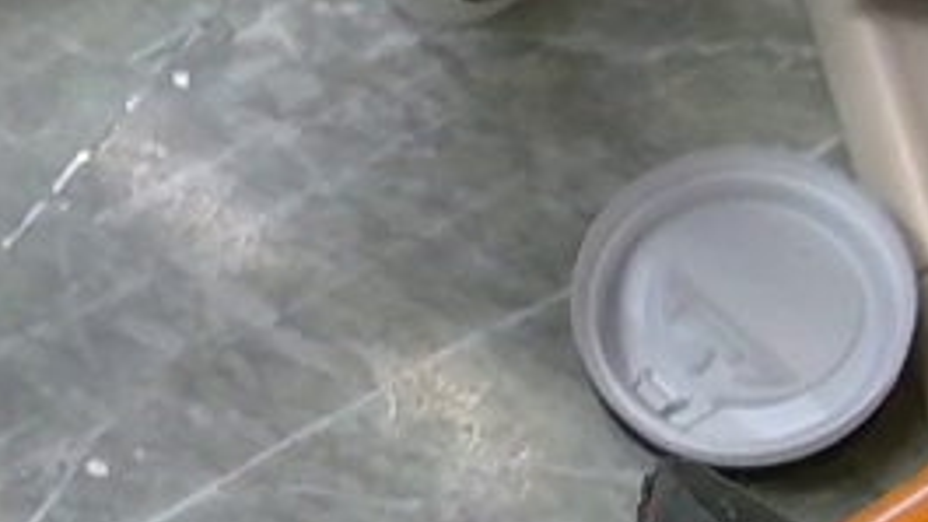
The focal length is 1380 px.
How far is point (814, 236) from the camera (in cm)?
39.1
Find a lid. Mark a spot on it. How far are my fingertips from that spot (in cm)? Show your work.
Where the fingertips would meet: at (277, 490), depth ≈ 14.9 cm
Lid: at (740, 282), depth ≈ 39.4 cm
Ahead = object depth - fingertip depth = 39.4 - 14.9 = 24.5 cm
Right of the fingertips ≈ 12.4 cm
Down from the fingertips ≈ -2.9 cm
Straight-line distance = √(ahead² + right² + down²) = √(24.5² + 12.4² + (-2.9)²) = 27.6 cm
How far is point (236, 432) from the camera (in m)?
0.449
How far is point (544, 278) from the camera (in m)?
0.441
